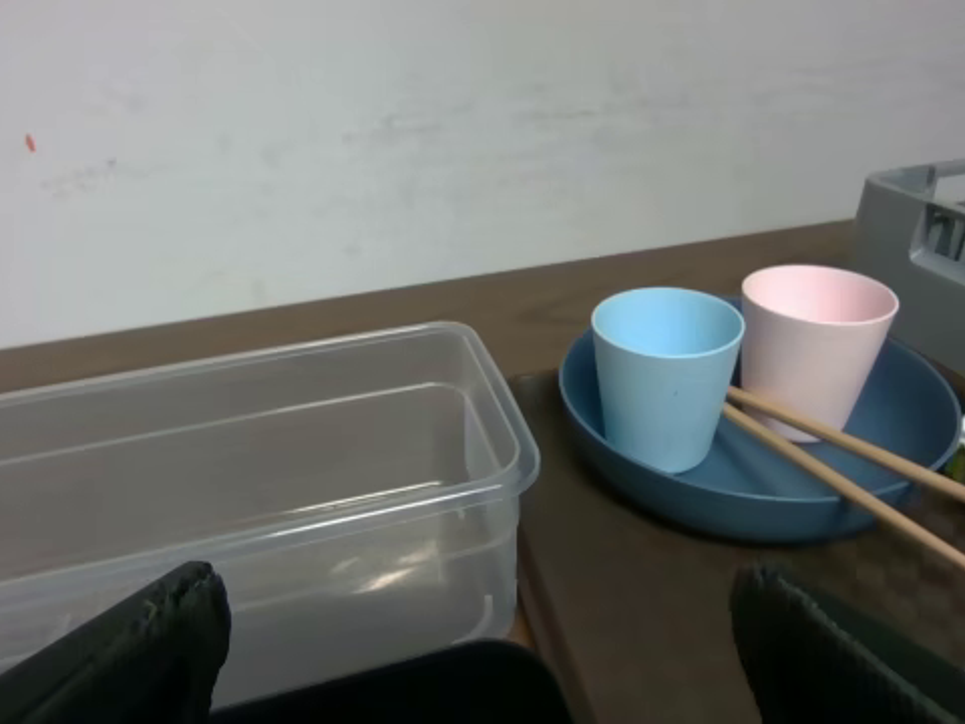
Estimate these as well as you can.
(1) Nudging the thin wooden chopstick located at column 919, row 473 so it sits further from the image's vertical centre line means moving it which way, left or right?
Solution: right
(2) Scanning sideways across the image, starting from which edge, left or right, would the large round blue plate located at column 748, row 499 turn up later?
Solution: left
